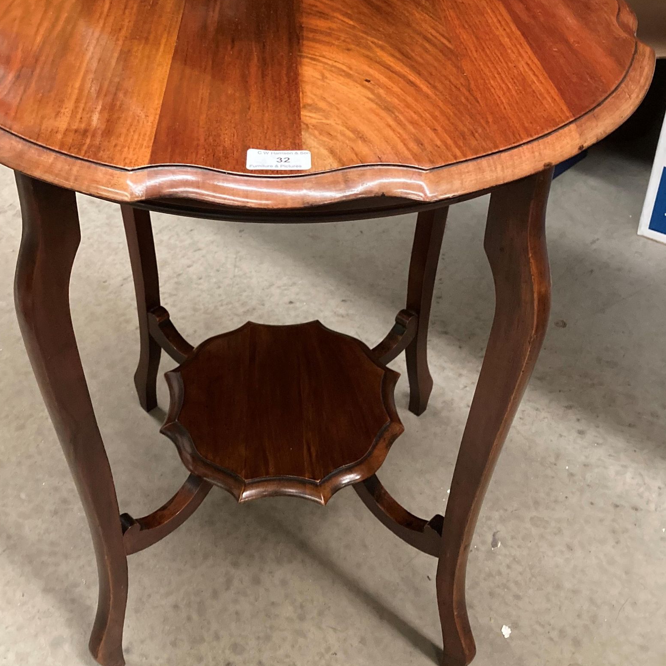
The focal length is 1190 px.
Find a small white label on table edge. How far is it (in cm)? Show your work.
Position in the image: (279, 159)
Endpoints: (247, 159), (311, 159)
Apparent size = 311 − 247 = 64 px
Actual size ≈ 5.8 cm
Depth = focal length × actual size ÷ apparent size = 1190 × 5.8 ÷ 64 = 107.8 cm
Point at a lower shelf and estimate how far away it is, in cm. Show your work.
Position in the image: (283, 411)
Endpoints: (170, 409), (396, 413)
Apparent size = √((396 − 170)² + (413 − 409)²) = 226 px
Actual size ≈ 31.9 cm
Depth = focal length × actual size ÷ apparent size = 1190 × 31.9 ÷ 226 = 168.0 cm
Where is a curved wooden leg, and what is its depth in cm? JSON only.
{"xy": [494, 390], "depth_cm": 131.5}
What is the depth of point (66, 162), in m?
1.095
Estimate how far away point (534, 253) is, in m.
1.207
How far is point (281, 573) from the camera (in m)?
1.702
